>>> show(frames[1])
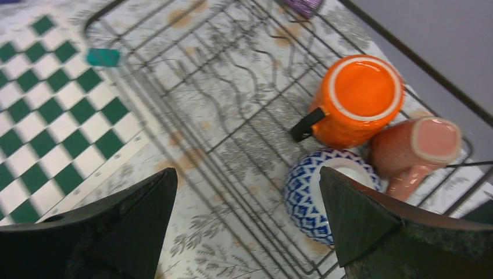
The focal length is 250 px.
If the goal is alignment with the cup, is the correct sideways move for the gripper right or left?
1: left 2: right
2

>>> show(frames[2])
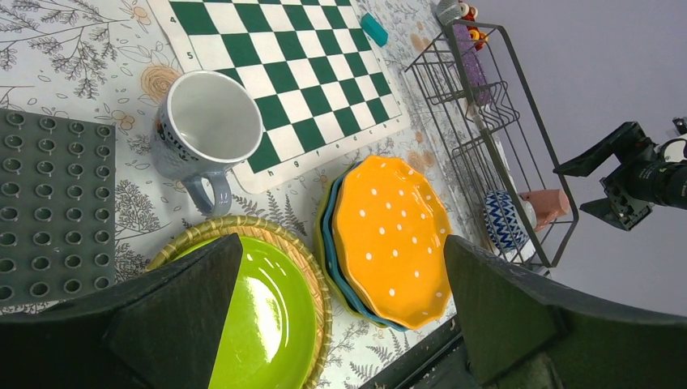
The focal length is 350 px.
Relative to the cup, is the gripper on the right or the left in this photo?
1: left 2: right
2

